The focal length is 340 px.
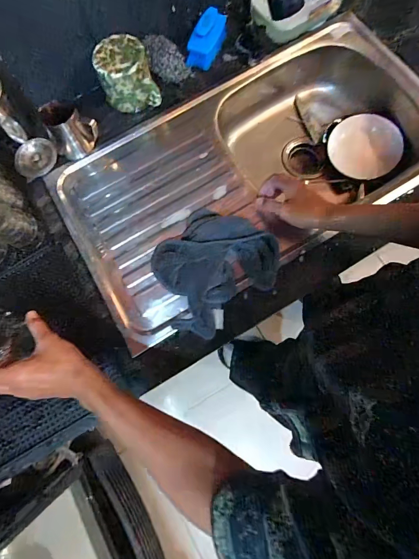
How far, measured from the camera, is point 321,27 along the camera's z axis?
27.63 inches

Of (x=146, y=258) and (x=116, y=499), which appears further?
(x=116, y=499)

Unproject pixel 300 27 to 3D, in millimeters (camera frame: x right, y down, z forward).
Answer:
(189, -534, 682)

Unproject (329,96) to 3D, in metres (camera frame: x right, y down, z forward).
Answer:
(0.280, -0.437, 0.785)

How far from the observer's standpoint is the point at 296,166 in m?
0.841

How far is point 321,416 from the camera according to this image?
48.9cm

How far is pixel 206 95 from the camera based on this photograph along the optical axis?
66.4cm

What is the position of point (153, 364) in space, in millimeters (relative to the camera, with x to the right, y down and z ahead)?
(-98, 139, 584)

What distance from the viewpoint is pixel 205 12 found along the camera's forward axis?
0.658m

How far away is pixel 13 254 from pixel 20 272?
0.036 m

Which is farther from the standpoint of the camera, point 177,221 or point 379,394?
point 177,221

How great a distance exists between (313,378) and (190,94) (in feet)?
1.966

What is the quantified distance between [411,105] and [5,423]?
0.964 metres

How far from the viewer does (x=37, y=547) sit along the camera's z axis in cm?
110.1

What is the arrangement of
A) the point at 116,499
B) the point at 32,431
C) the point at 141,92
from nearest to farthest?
the point at 32,431 → the point at 141,92 → the point at 116,499

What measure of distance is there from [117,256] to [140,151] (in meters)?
0.222

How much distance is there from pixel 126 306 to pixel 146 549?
963mm

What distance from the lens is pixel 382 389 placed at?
1.847 feet

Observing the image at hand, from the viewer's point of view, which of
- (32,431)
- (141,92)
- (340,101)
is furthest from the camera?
(340,101)

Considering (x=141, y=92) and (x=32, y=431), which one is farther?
(x=141, y=92)

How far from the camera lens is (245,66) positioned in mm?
700

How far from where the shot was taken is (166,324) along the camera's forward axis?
1.987 feet

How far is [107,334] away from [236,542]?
0.361 meters
